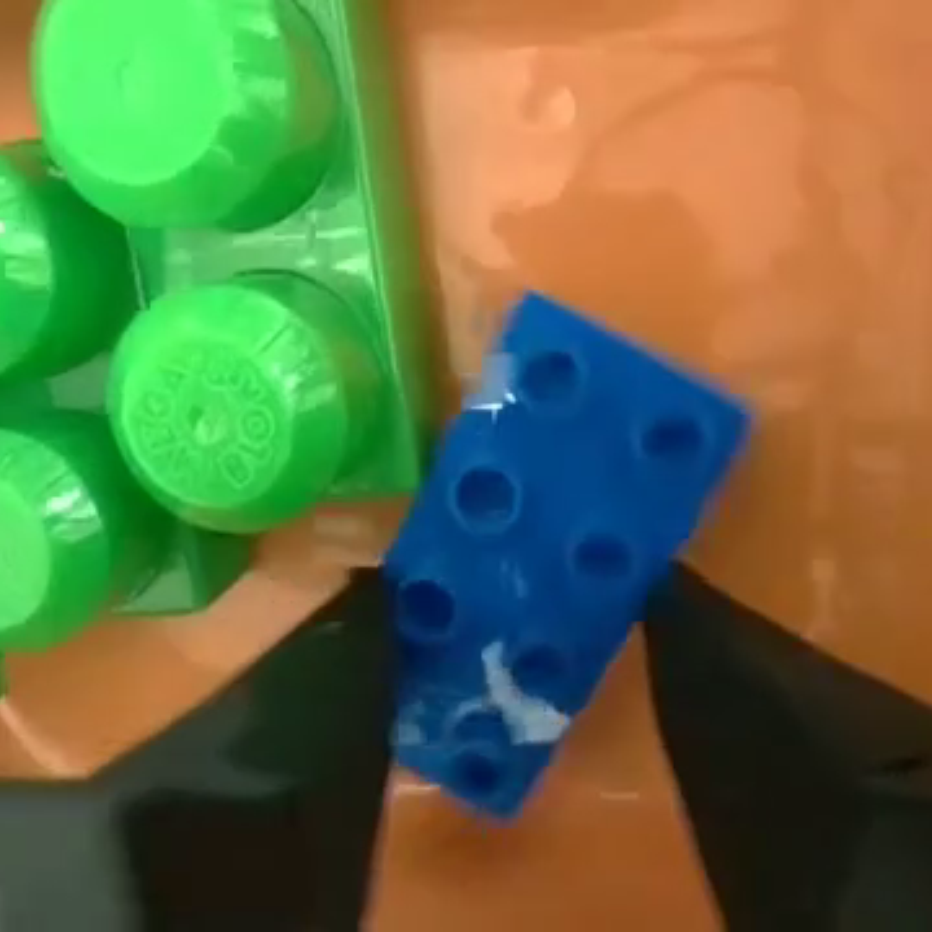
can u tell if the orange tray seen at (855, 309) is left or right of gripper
Right
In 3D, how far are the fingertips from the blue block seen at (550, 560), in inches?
Approximately 0.7 inches
